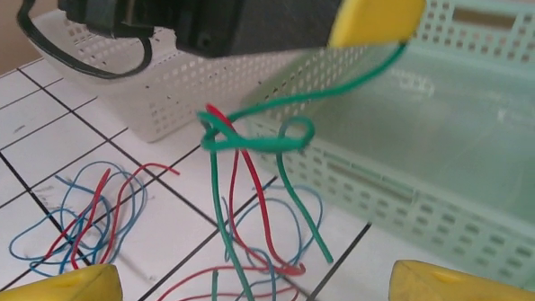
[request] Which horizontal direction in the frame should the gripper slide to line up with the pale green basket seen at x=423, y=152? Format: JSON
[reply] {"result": "right"}
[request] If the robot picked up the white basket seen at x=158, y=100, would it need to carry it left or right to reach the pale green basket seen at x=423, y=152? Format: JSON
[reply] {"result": "right"}
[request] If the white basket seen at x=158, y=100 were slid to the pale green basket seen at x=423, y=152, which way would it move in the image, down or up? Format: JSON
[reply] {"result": "down"}
